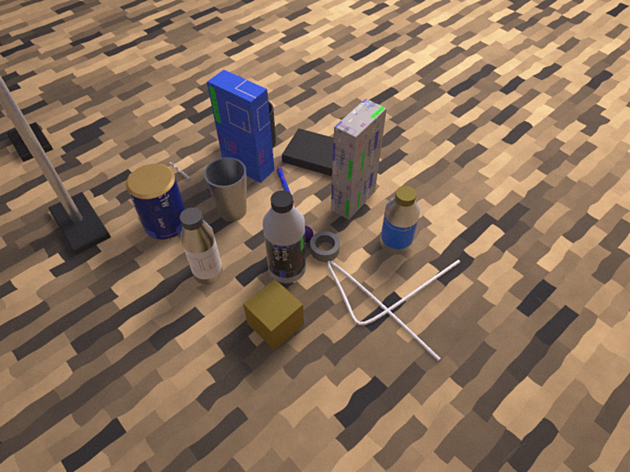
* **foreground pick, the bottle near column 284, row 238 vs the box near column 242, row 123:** bottle
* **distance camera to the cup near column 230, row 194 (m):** 0.79
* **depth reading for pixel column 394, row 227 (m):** 0.76
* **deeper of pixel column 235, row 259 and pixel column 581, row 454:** pixel column 235, row 259
